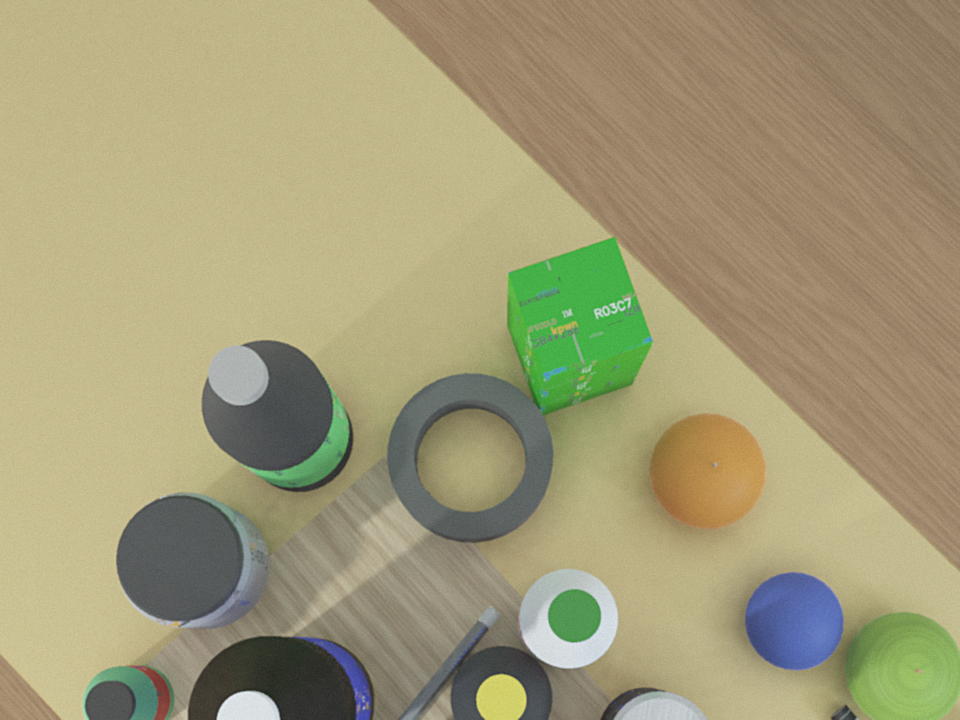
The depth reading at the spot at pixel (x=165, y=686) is 1196 mm.
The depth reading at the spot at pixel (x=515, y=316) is 1140 mm.
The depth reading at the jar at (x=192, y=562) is 1114 mm.
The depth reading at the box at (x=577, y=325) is 1073 mm.
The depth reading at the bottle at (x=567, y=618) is 994 mm.
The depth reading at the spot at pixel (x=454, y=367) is 1252 mm.
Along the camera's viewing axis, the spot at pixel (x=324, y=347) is 1256 mm out.
